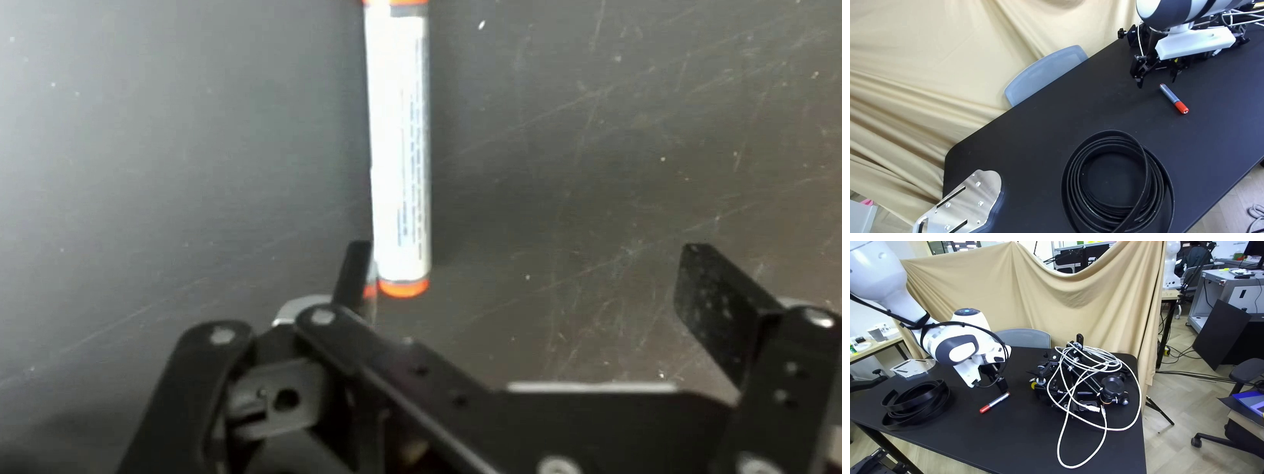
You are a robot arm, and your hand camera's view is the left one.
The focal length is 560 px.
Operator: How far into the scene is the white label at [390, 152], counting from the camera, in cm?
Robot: about 16.7cm
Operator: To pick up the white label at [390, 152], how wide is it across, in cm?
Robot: about 1.7cm
